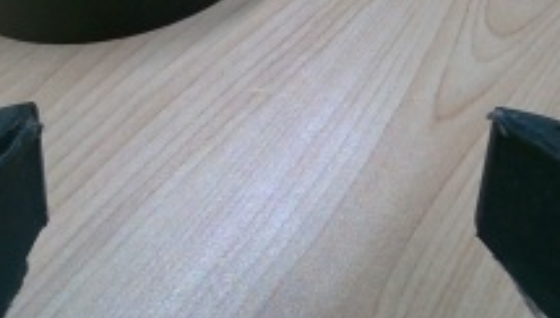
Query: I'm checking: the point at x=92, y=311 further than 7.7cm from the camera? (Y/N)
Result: Y
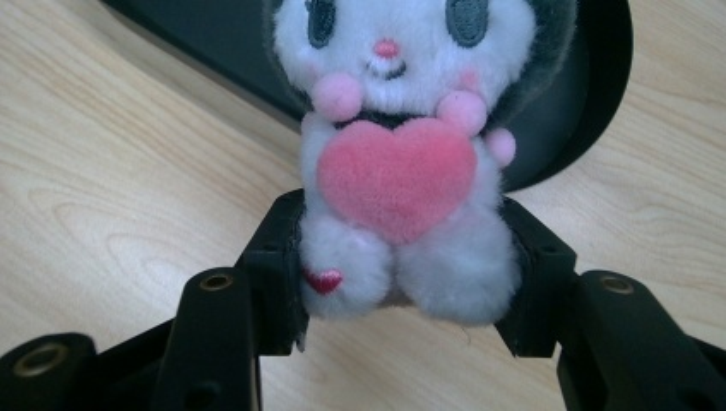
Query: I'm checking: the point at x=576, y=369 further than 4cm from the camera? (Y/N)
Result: Y
